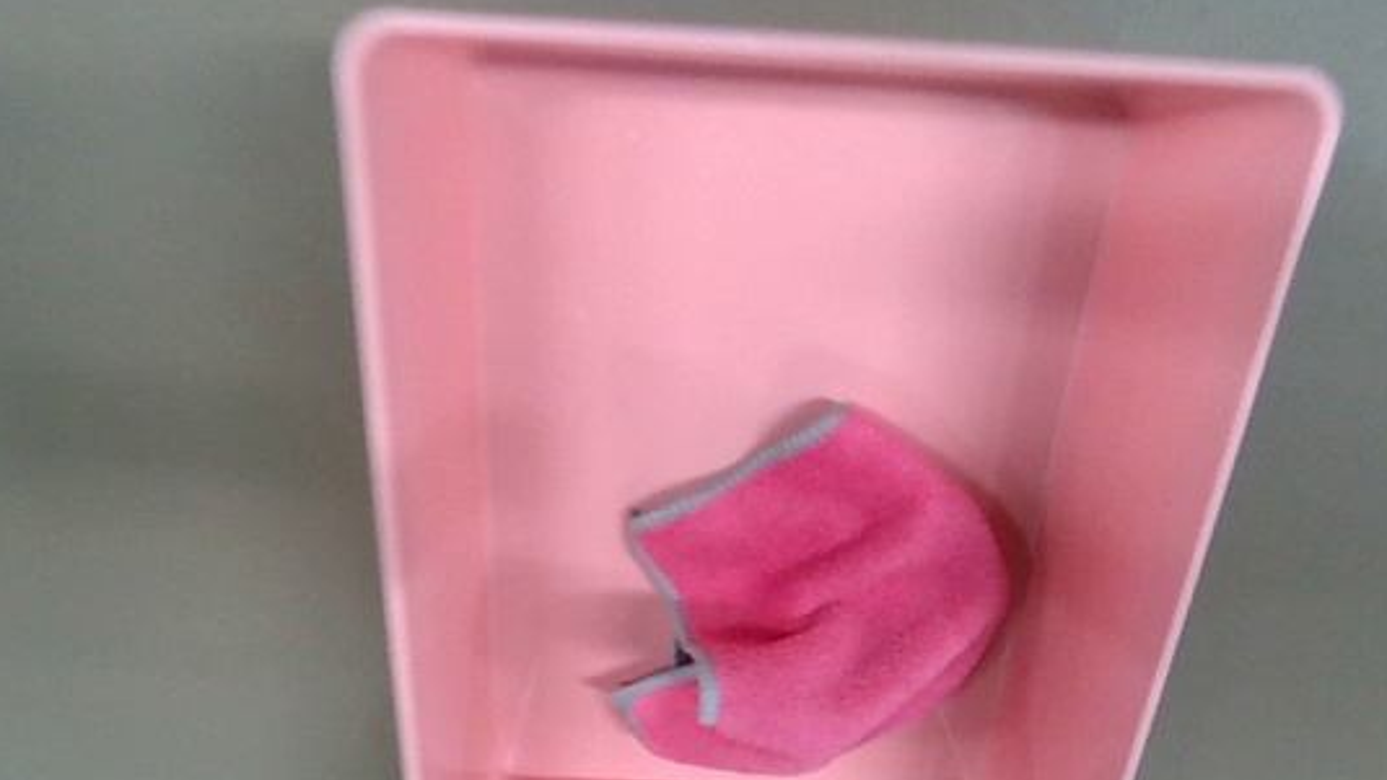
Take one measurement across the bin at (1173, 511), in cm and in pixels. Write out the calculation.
Physical size ~ 24.6 cm
Edges: (374, 489), (1207, 539)
Size in pixels = sqrt((1207 - 374)**2 + (539 - 489)**2) = 834 px
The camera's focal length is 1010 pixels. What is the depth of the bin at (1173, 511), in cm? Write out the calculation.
Depth = focal length * physical size / size in pixels = 1010 * 24.6 / 834 = 29.8 cm
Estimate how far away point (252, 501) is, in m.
0.39
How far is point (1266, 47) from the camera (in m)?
0.33
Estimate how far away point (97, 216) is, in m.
0.34
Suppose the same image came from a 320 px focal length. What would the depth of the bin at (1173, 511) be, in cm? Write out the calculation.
Depth = focal length * physical size / size in pixels = 320 * 24.6 / 834 = 9.4 cm
